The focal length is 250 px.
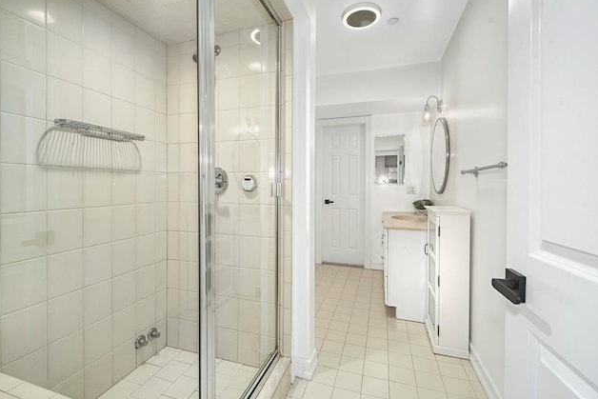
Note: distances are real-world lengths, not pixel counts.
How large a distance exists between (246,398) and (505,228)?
1583 mm

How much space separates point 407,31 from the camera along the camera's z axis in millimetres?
2365

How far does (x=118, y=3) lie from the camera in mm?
1207

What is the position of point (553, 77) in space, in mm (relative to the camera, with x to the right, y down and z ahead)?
(560, -268, 553)

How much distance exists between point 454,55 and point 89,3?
8.82 ft

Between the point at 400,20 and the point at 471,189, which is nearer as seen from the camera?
the point at 471,189

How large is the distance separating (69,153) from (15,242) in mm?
397

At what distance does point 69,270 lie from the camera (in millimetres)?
1108

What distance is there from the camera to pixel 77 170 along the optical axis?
1122 millimetres

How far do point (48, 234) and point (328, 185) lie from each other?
3.35m

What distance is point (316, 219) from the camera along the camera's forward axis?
405 cm

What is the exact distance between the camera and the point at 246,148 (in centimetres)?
144

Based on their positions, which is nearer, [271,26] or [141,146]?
[141,146]

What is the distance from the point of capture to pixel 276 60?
1.57 m

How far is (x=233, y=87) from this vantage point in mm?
1333

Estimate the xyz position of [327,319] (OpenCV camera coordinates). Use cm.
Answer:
(26, 110, 231)

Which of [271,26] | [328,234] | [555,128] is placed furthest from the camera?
[328,234]

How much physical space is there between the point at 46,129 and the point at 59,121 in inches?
2.4

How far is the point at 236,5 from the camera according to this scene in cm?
131

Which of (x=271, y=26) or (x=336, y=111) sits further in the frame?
(x=336, y=111)

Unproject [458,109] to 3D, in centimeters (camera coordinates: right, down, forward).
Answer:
(135, -76, 213)

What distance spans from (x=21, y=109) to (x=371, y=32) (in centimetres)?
258

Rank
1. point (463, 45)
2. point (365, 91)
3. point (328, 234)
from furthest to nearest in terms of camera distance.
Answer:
point (328, 234), point (365, 91), point (463, 45)
